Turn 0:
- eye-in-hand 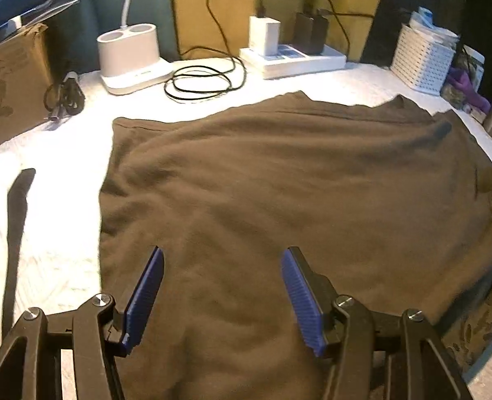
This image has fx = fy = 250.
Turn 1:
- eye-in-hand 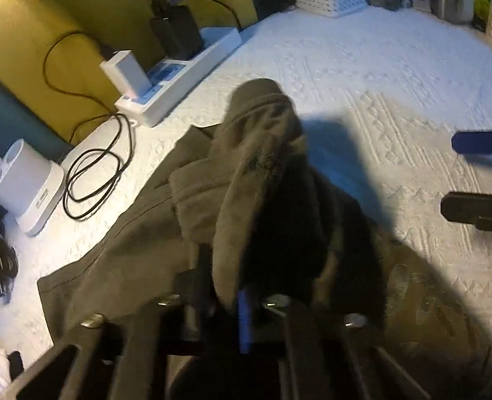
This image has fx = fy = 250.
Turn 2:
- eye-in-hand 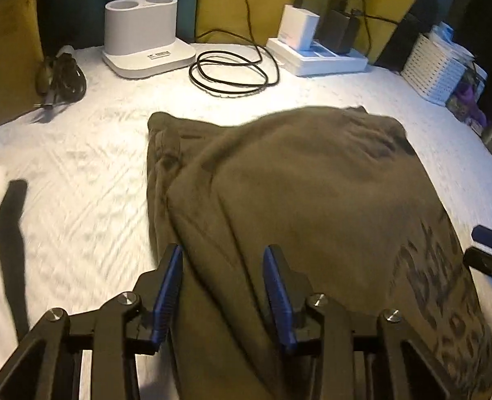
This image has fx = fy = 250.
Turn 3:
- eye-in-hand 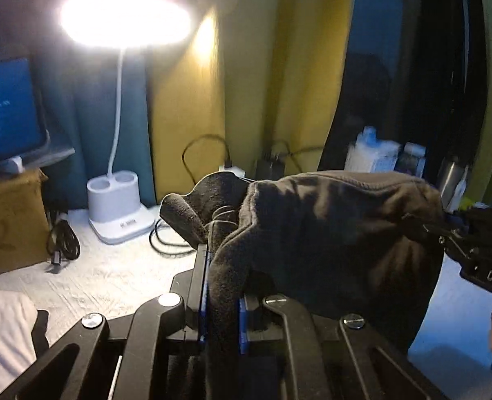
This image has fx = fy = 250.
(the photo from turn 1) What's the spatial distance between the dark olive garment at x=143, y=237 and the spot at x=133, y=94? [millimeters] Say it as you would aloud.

one hundred eighty-two millimetres

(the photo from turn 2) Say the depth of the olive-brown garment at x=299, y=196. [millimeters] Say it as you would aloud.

one hundred fifty-eight millimetres

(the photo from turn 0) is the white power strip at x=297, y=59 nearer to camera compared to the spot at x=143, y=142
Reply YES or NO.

NO

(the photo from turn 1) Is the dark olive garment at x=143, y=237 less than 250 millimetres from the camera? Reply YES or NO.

YES

